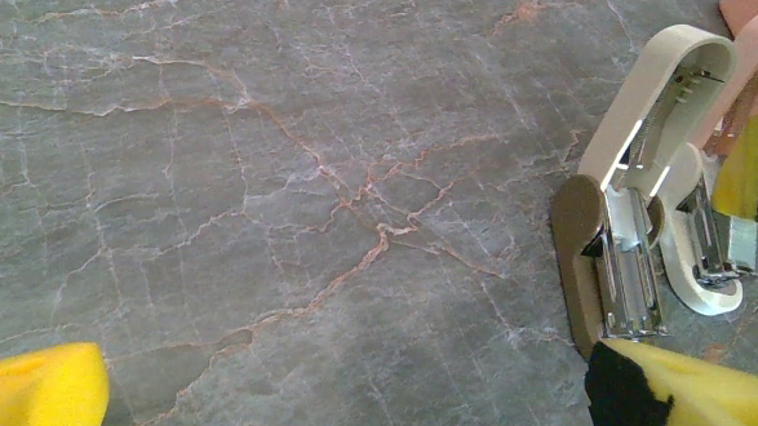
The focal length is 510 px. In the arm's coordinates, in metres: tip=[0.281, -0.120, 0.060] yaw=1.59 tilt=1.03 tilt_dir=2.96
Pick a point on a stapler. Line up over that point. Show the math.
Stapler: pixel (635, 205)
Where the gripper would land: (287, 404)
Offset right in the picture ≈ 0.114 m
Offset up in the picture ≈ 0.065 m
Picture right, in the arm's axes = (cos(yaw), sin(yaw)) = (cos(1.59), sin(1.59)) = (-0.019, 1.000)
Picture up, in the arm's axes = (-sin(yaw), cos(yaw)) = (-1.000, -0.019)
Move = offset right × picture right + offset up × picture up = 0.114 × (-0.019, 1.000) + 0.065 × (-1.000, -0.019) = (-0.067, 0.113) m
Goal = tip + move = (0.281, -0.120) + (-0.067, 0.113) = (0.214, -0.007) m
Length of the move = √((-0.067)² + 0.113²) = 0.131 m
Lined up to begin with (within 0.02 m)? 0.131 ≥ 0.02, so no
